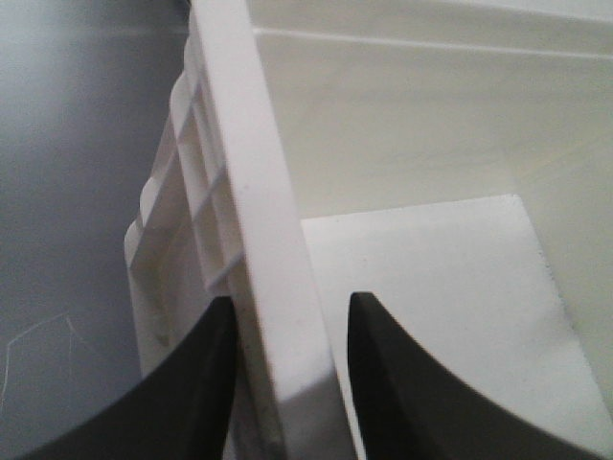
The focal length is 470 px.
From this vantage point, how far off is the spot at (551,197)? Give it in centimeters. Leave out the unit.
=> 42.8
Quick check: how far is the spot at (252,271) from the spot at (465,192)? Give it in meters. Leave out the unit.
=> 0.364
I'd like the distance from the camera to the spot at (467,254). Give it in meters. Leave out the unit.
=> 0.407
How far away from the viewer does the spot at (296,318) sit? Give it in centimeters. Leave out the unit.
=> 10.7
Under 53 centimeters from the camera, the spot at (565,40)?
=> yes
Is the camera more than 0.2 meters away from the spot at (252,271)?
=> no
